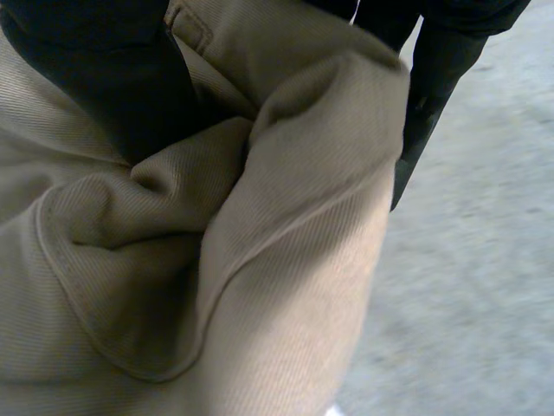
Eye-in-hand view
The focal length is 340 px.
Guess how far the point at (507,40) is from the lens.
57.4 centimeters or so.
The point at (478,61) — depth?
The point at (478,61) sits about 57.9 centimeters away.
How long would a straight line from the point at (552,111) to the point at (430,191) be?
About 22.7 centimeters, straight-line.
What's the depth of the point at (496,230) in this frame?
Estimated at 53.4 centimeters.
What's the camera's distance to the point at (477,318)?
Depth: 52.1 centimeters.
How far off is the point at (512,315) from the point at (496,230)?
Approximately 12.9 centimeters.
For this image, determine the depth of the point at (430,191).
Its depth is about 56.5 centimeters.
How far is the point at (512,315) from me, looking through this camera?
Maybe 51.1 centimeters.
